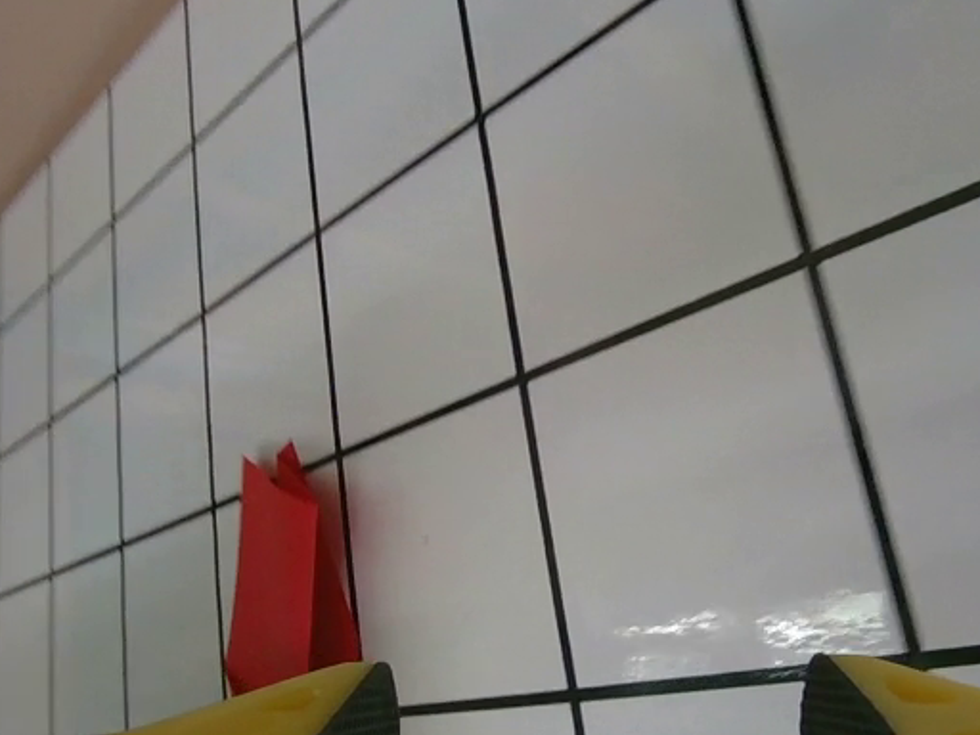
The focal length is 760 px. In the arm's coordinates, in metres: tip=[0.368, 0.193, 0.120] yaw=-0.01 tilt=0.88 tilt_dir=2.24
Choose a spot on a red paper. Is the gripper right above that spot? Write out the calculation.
Red paper: at (291, 623)
Where the gripper would land: (875, 625)
Gap right in the picture: about -0.222 m
Gap up in the picture: about -0.007 m
Picture right, in the arm's axes = (cos(yaw), sin(yaw)) = (cos(-0.01), sin(-0.01)) = (1.000, -0.010)
Picture up, in the arm's axes = (-sin(yaw), cos(yaw)) = (0.010, 1.000)
Move = gap right * picture right + gap up * picture up = -0.222 * (1.000, -0.010) + (-0.007) * (0.010, 1.000) = (-0.222, -0.005) m
Target = tip + move = (0.368, 0.193) + (-0.222, -0.005) = (0.146, 0.188) m
Distance to move = sqrt((-0.222)^2 + (-0.005)^2) = 0.222 m
Lined up (within 0.02 m)? 0.222 >= 0.02, so no
